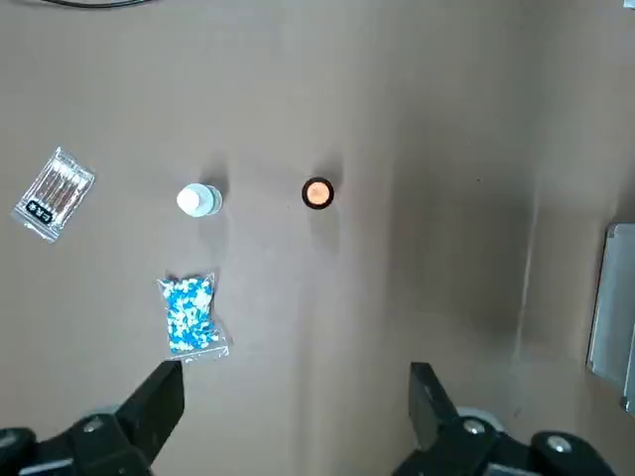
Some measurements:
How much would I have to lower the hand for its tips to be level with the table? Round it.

0.45 m

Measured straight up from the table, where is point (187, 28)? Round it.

0.00 m

